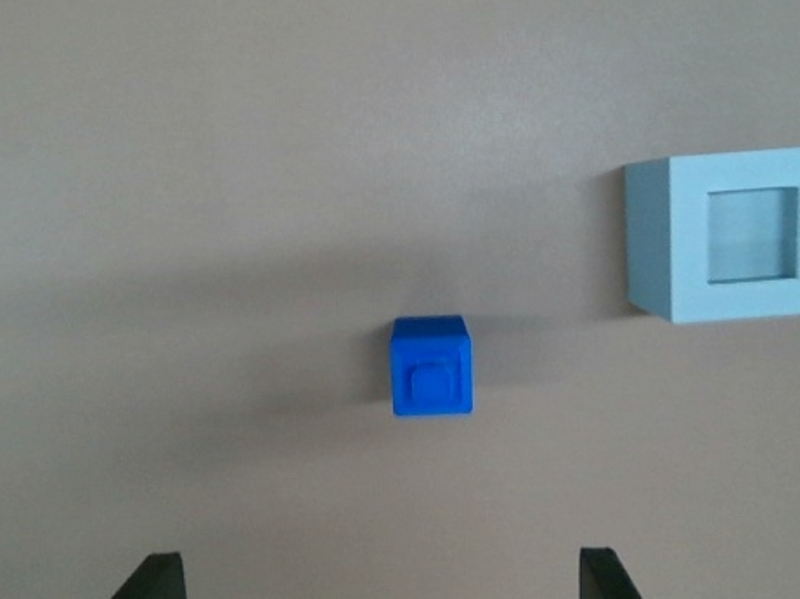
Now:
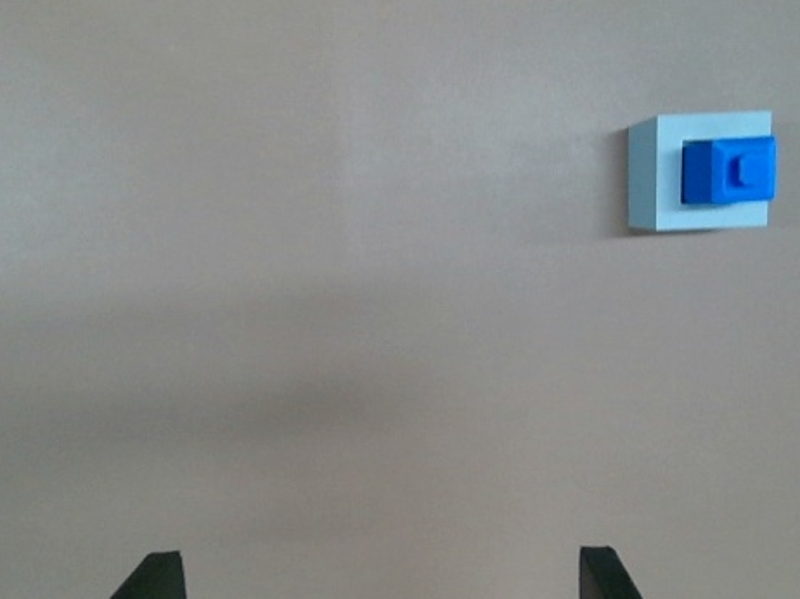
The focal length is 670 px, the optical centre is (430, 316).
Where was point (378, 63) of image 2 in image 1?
[270, 84]
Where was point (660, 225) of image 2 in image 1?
[678, 318]
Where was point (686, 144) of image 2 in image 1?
[712, 197]
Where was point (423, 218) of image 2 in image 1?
[345, 298]
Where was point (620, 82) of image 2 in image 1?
[613, 99]
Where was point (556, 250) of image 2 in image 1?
[531, 334]
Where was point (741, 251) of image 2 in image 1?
[785, 327]
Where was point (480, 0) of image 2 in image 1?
out of view
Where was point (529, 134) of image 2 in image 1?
[487, 176]
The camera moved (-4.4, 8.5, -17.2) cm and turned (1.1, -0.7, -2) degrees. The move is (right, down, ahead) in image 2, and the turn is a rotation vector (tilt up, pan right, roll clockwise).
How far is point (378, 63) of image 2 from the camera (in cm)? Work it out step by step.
Match in image 1: (270, 84)
Lens distortion: small
With the camera's turn undone = (270, 84) rotated by (-1.1, 0.7, 2) degrees = (288, 94)
Parallax in x = 288 − 378 = -90 px
Pixels from centre = 288 − 430 = -142 px
Depth = (focal length × move right − pixels from centre × move ahead) / parallax = (670 × (-4.4) − (-142) × (-17.2)) / (-90) = (-2948 − 2442.4) / (-90) = -5390.4 / (-90) = 59.9 cm
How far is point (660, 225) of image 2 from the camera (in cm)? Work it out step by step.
Match in image 1: (678, 318)
Lens distortion: small
With the camera's turn undone = (678, 318) rotated by (-1.1, 0.7, 2) degrees = (687, 340)
Parallax in y = 340 − 225 = 115 px
Pixels from centre = 340 − 316 = 24 px
Depth = (focal length × move down − pixels from centre × move ahead) / parallax = (670 × 8.5 − 24 × (-17.2)) / 115 = (5695 − (-412.8)) / 115 = 6107.8 / 115 = 53.1 cm
